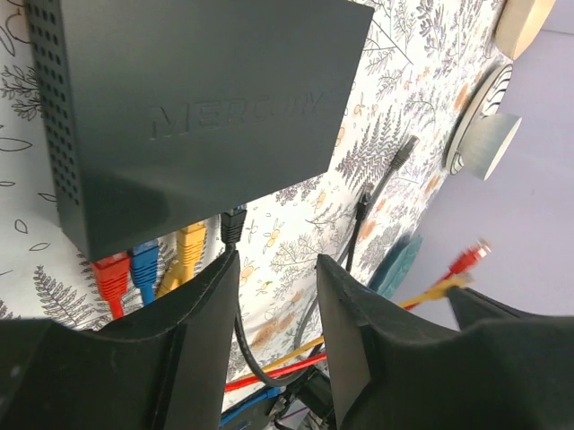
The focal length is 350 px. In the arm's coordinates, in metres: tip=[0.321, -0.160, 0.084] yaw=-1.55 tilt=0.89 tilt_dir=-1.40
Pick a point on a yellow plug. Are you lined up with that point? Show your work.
Yellow plug: pixel (190, 237)
Where the gripper would land if lowered vertically: (211, 218)
Offset right in the picture ≈ -0.007 m
Offset up in the picture ≈ -0.013 m
Picture right, in the arm's axes = (cos(yaw), sin(yaw)) = (cos(-1.55), sin(-1.55)) = (0.021, -1.000)
Picture up, in the arm's axes = (-sin(yaw), cos(yaw)) = (1.000, 0.021)
Move = offset right × picture right + offset up × picture up = -0.007 × (0.021, -1.000) + (-0.013) × (1.000, 0.021) = (-0.013, 0.007) m
Goal = tip + move = (0.321, -0.160) + (-0.013, 0.007) = (0.308, -0.153) m
Length of the move = √((-0.013)² + 0.007²) = 0.015 m
Lined up (within 0.02 m)? 0.015 < 0.02, so yes
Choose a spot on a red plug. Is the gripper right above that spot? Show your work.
Red plug: pixel (112, 269)
Where the gripper would land if lowered vertically: (211, 218)
Offset right in the picture ≈ -0.047 m
Offset up in the picture ≈ 0.001 m
Picture right, in the arm's axes = (cos(yaw), sin(yaw)) = (cos(-1.55), sin(-1.55)) = (0.021, -1.000)
Picture up, in the arm's axes = (-sin(yaw), cos(yaw)) = (1.000, 0.021)
Move = offset right × picture right + offset up × picture up = -0.047 × (0.021, -1.000) + 0.001 × (1.000, 0.021) = (0.000, 0.047) m
Goal = tip + move = (0.321, -0.160) + (0.000, 0.047) = (0.321, -0.113) m
Length of the move = √(0.000² + 0.047²) = 0.047 m
Lined up (within 0.02 m)? 0.047 ≥ 0.02, so no
